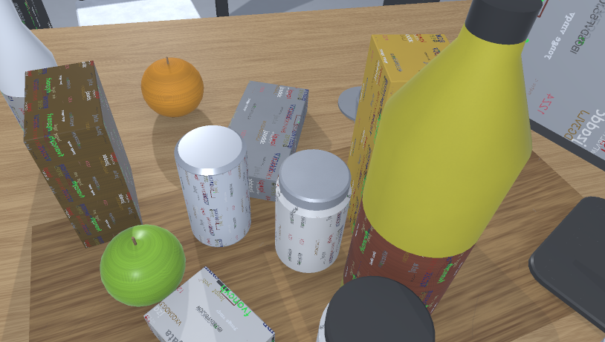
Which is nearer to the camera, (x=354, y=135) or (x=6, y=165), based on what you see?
(x=354, y=135)

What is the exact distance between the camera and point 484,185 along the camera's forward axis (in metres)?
0.228

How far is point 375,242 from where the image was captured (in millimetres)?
300

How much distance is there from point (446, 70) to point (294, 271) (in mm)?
286

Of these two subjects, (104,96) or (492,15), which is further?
(104,96)

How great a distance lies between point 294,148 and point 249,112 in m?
0.077

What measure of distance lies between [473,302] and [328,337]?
23.5 cm

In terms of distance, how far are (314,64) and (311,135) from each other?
0.579 feet

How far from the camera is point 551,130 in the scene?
17.43 inches

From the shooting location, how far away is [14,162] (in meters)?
0.526

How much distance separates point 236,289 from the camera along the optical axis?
42.5 cm

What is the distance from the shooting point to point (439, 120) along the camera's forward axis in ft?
0.725

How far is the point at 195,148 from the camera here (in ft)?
1.265

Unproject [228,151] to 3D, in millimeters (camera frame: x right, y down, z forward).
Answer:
(-67, -18, 385)

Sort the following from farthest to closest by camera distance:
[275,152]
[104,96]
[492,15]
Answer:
[275,152] > [104,96] > [492,15]

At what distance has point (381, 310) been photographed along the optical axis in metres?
0.269

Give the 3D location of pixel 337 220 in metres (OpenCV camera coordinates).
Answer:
(0.032, 0.045, 0.383)

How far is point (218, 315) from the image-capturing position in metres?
0.372

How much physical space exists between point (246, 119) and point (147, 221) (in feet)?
0.573

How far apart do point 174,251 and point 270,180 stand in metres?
0.137

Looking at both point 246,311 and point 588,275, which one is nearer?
point 246,311

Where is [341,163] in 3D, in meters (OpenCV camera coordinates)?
(0.035, -0.007, 0.386)

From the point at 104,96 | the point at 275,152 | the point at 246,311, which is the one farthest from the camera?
the point at 275,152
